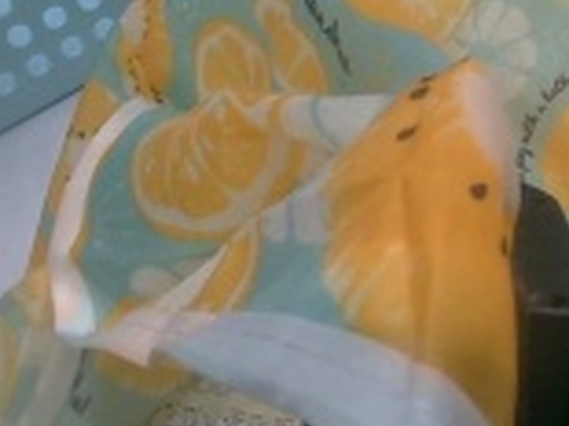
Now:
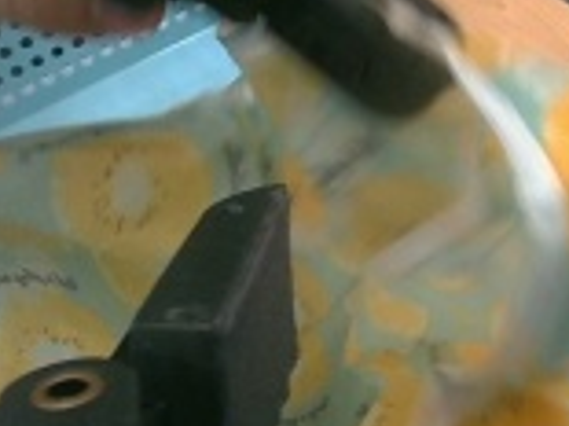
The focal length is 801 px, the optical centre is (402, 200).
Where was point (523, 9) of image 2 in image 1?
out of view
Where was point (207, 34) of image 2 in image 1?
out of view
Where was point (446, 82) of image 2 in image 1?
moved
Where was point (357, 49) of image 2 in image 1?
moved
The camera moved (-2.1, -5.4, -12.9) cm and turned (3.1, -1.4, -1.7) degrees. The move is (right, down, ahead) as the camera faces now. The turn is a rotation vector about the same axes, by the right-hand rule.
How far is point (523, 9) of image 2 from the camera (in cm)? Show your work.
In image 1: out of view, so can't triangulate
Depth by eye ~ 60.7 cm
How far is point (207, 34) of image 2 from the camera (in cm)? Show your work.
In image 1: out of view, so can't triangulate
Depth by eye ~ 59.6 cm
